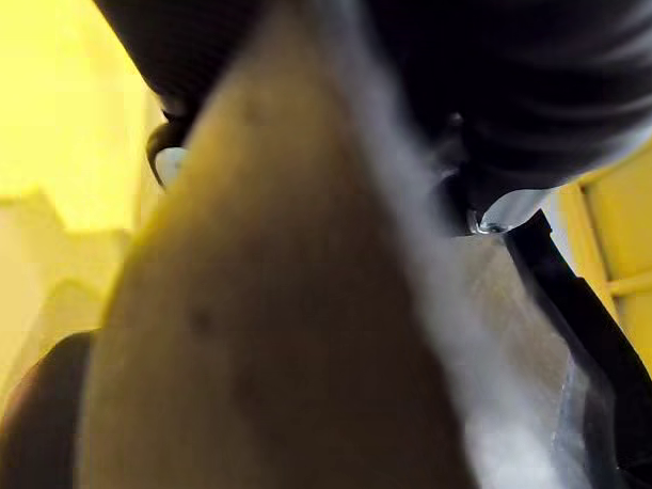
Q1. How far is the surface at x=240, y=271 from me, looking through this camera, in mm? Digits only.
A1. 87

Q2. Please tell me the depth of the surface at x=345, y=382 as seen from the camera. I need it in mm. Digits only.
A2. 75

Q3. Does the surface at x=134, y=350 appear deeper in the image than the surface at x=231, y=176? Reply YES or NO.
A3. YES.

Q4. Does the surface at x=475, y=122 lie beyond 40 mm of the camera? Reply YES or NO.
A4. YES.

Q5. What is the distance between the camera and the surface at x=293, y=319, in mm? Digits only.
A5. 81

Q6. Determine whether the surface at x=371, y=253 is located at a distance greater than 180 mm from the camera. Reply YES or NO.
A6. NO.

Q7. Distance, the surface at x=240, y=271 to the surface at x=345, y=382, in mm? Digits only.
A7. 39

